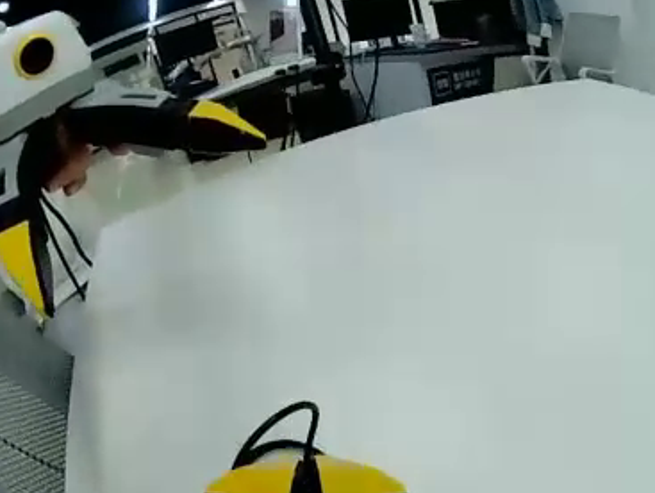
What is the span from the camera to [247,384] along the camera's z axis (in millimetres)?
185

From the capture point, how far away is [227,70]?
343.9cm

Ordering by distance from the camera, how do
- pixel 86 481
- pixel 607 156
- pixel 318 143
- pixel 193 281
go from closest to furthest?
pixel 86 481, pixel 193 281, pixel 607 156, pixel 318 143

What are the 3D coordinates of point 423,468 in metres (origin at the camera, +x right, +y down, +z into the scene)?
(0.040, 0.087, 0.128)

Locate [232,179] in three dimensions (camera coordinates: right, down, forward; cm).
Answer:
(-12.6, -9.2, 49.4)

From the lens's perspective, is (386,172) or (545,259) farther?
(386,172)

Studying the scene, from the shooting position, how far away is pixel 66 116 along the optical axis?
0.190 meters

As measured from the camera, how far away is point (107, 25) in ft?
11.302

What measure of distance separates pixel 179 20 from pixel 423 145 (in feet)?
15.661

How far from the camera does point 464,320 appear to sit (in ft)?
0.635

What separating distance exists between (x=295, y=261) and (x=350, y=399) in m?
0.134

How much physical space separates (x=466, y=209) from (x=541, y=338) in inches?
5.83

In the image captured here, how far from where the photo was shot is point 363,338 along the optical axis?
0.652ft

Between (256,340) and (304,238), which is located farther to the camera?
(304,238)

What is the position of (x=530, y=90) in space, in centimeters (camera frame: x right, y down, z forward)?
(43.6, -33.9, 67.3)

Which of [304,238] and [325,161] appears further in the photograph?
[325,161]

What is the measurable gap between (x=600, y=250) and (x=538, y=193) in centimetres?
9.5

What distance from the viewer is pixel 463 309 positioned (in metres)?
0.201

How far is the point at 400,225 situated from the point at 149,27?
4938mm

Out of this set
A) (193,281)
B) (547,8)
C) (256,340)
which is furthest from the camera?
(547,8)

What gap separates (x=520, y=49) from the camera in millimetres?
1812

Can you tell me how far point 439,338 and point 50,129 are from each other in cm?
26.7

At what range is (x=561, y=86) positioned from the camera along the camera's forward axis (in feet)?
2.275
